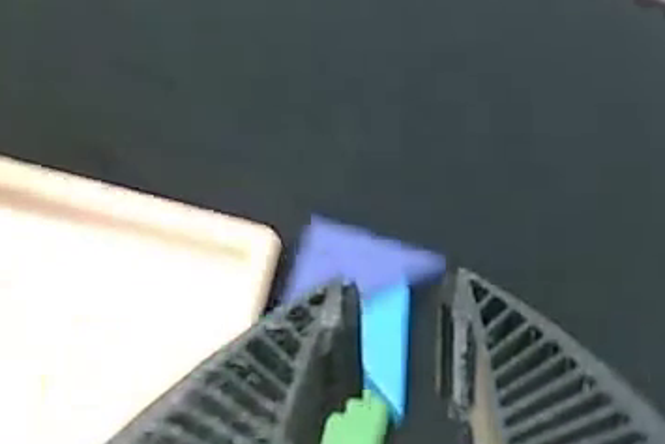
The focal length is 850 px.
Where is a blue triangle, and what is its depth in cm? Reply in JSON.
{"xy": [386, 310], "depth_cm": 27.0}
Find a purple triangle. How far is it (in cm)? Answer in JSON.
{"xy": [338, 250], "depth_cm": 28.4}
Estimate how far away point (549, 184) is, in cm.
33.9
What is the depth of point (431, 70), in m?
0.36
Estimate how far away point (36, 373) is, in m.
0.23
